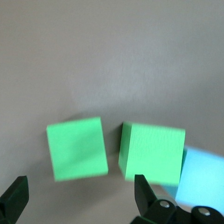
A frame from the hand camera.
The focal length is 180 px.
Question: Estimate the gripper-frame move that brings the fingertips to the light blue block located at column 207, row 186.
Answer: 0.138 m right, 0.028 m down and 0.032 m forward.

